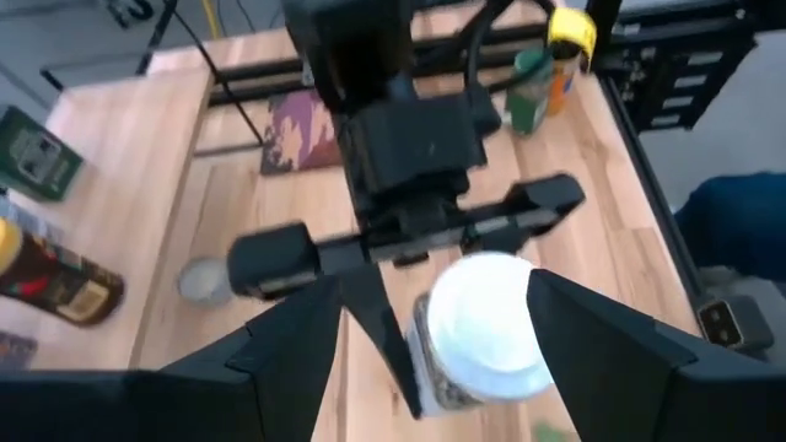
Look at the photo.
From the fingertips, the distance to the white-capped shaker located at (482, 330) comes to two centimetres.
